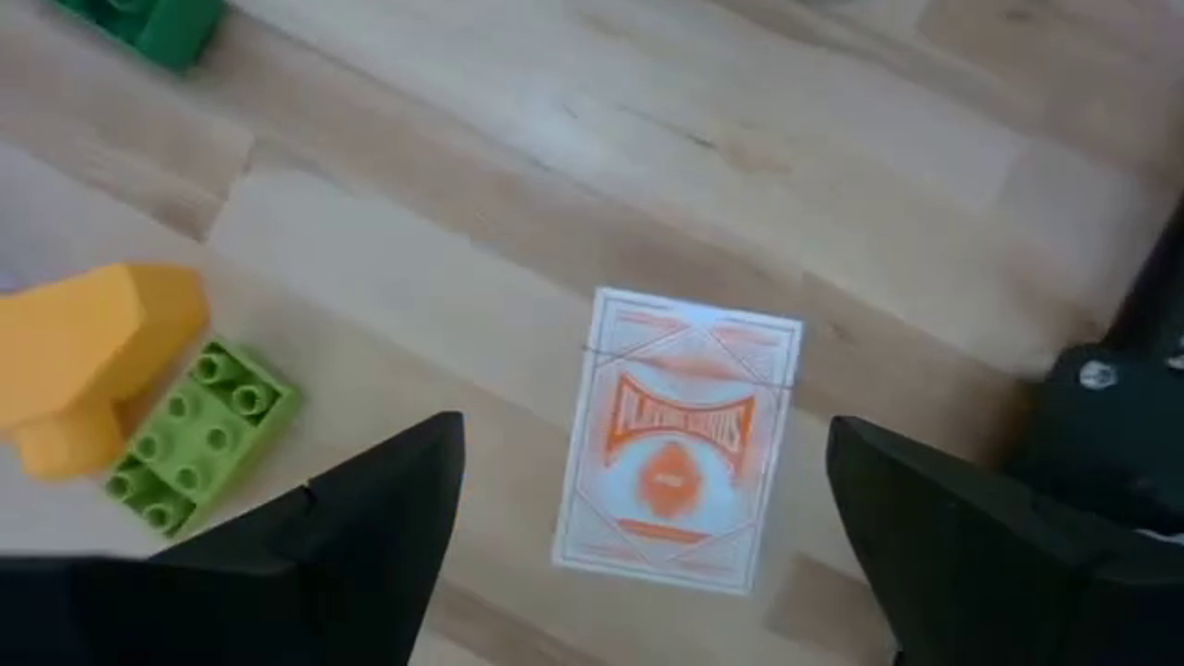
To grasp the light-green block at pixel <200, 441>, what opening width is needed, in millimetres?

About 34 mm.

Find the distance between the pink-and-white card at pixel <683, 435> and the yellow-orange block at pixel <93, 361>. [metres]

About 0.187 m.

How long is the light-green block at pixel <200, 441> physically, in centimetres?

About 6.3 cm.

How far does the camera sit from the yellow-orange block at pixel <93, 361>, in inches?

About 7.1 in.

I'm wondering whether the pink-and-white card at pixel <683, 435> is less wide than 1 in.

No.

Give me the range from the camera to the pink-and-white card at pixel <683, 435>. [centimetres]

About 20.7 cm.

